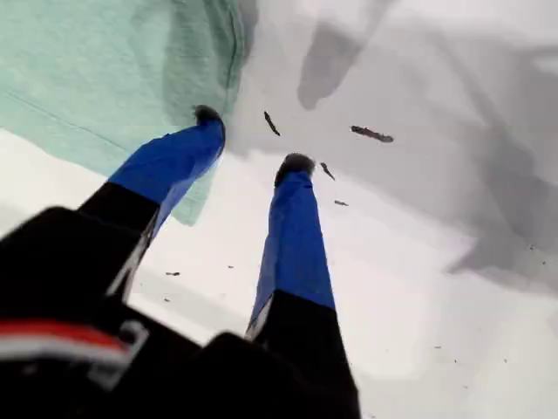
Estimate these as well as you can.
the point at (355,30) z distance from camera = 0.140 metres
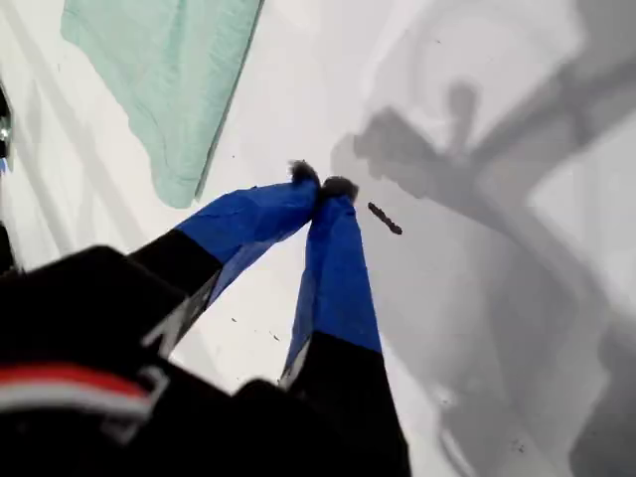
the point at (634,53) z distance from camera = 0.096 metres
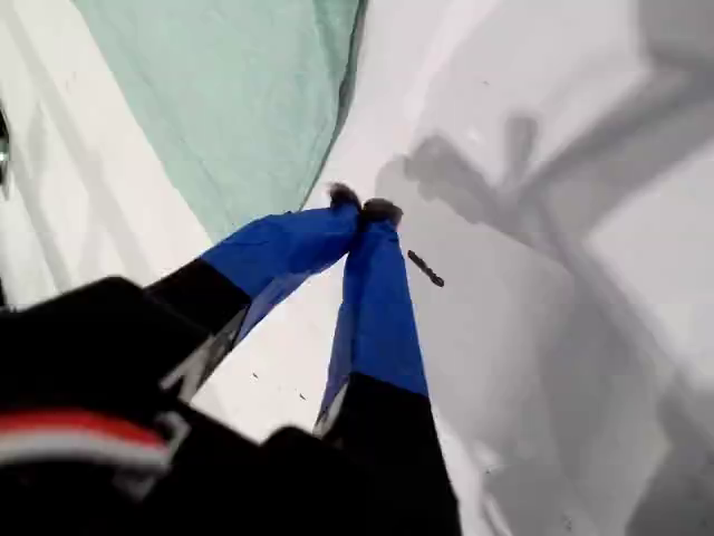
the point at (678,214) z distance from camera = 0.113 metres
